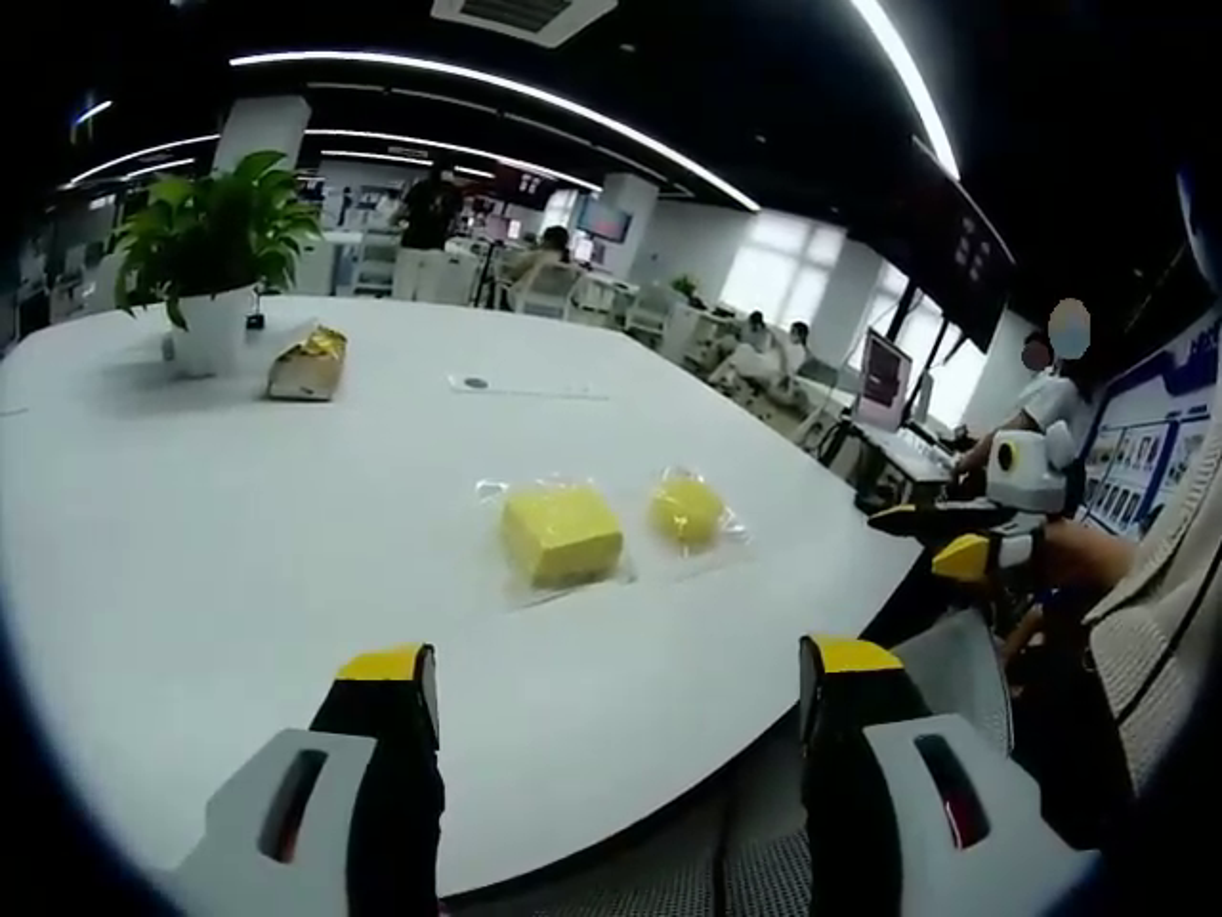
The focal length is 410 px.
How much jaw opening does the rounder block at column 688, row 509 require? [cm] 8 cm
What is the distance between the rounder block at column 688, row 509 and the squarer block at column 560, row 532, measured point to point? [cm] 16 cm
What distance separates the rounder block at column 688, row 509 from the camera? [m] 0.42 m
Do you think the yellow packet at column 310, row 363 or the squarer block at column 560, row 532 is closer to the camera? the squarer block
